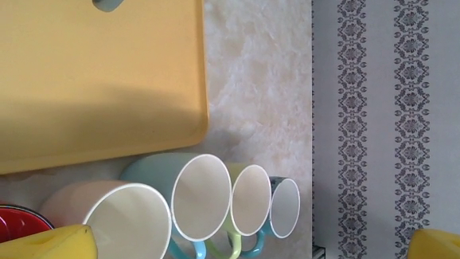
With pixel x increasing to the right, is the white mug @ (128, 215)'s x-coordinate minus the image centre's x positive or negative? negative
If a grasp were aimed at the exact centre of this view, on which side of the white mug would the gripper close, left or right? right
